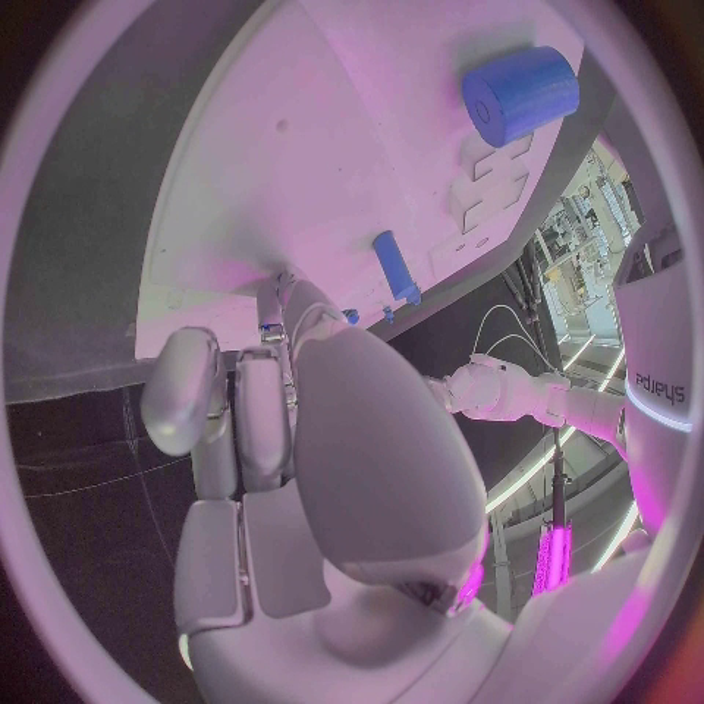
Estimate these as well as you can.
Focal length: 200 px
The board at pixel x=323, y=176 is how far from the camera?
The camera is 83 millimetres from the board at pixel x=323, y=176.
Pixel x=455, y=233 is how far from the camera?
The camera is 179 millimetres from pixel x=455, y=233.
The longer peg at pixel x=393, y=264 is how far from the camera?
The camera is 122 millimetres from the longer peg at pixel x=393, y=264.
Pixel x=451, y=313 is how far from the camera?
The camera is 698 millimetres from pixel x=451, y=313.
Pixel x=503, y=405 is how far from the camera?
The camera is 329 millimetres from pixel x=503, y=405.
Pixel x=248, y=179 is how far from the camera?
The camera is 67 millimetres from pixel x=248, y=179.
